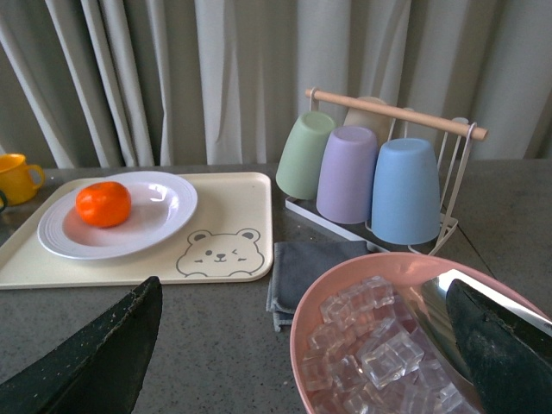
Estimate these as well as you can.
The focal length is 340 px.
In camera coordinates, the cup rack near (379, 172) has a depth of 15.0 inches.
I need to move sideways to line up with the cup rack near (379, 172), and the move is 4.2 inches to the right.
